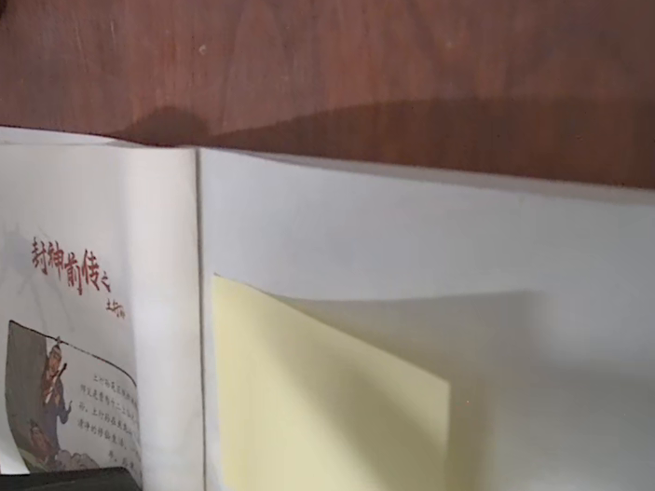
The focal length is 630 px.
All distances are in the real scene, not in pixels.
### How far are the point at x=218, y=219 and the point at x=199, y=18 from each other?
The point at x=218, y=219 and the point at x=199, y=18 are 4.1 centimetres apart.

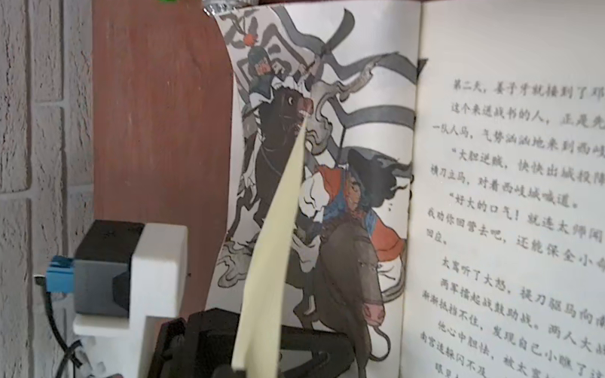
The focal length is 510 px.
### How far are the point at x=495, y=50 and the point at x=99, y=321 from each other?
The point at x=495, y=50 and the point at x=99, y=321 are 20.1 centimetres apart.

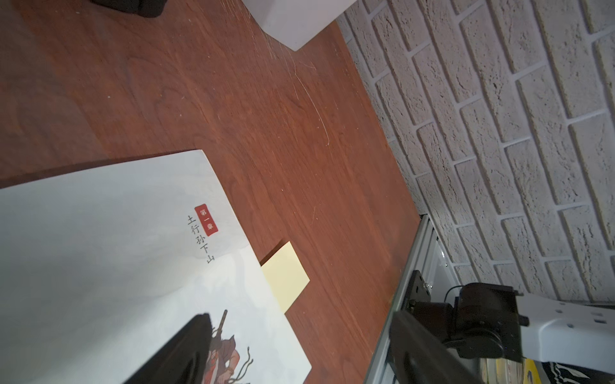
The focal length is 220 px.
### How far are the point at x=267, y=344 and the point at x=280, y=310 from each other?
The point at x=267, y=344 and the point at x=280, y=310 are 2.8 centimetres apart.

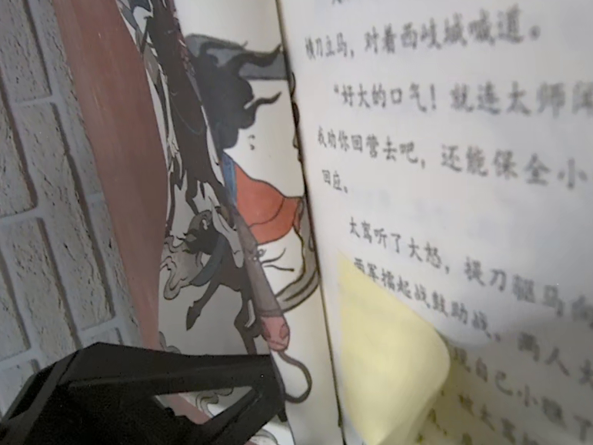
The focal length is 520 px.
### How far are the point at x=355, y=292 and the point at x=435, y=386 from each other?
The point at x=355, y=292 and the point at x=435, y=386 are 2.9 centimetres apart.

